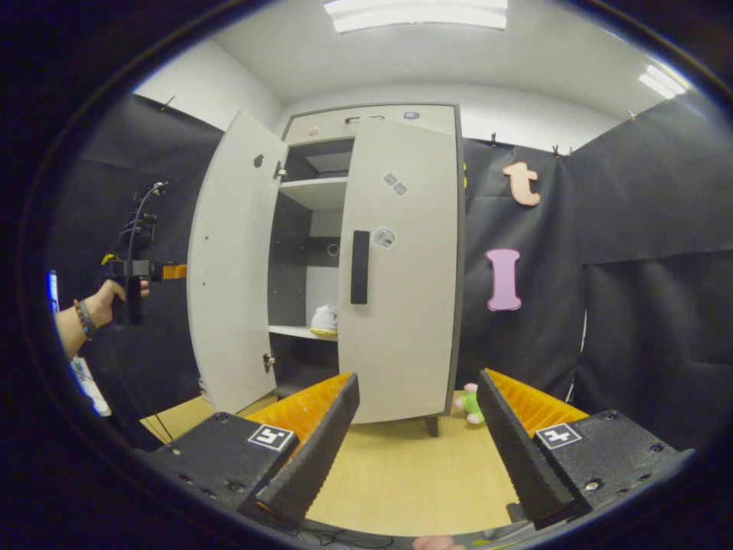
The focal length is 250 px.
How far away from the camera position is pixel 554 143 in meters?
0.952

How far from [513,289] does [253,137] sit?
3.925 ft

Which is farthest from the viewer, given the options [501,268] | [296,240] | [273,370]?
[501,268]

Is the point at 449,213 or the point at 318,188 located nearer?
the point at 449,213

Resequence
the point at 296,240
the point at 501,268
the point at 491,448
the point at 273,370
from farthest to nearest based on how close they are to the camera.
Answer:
1. the point at 501,268
2. the point at 296,240
3. the point at 273,370
4. the point at 491,448

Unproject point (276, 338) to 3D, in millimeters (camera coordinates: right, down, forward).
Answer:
(-278, 210, 675)

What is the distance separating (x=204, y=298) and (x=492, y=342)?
1.136 m

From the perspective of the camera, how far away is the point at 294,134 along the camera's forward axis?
64.8 centimetres

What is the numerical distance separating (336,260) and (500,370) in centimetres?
96.6

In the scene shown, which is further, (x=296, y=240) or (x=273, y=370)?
(x=296, y=240)

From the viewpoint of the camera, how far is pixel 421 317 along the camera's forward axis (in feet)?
1.742

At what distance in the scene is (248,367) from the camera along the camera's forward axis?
0.533 meters

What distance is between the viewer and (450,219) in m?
0.532

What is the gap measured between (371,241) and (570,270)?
1.057m

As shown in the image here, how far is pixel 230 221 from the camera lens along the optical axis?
49.0 centimetres

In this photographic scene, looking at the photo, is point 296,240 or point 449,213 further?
point 296,240

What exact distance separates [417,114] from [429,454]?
108.6 centimetres

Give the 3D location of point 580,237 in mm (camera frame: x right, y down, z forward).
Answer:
(1080, -238, 877)

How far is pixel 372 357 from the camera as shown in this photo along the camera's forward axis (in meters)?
0.526

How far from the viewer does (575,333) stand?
0.865 m

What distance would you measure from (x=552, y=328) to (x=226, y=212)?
1380 mm

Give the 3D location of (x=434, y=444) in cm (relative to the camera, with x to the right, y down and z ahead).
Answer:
(16.1, 53.5, 50.0)

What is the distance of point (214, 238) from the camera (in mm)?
446
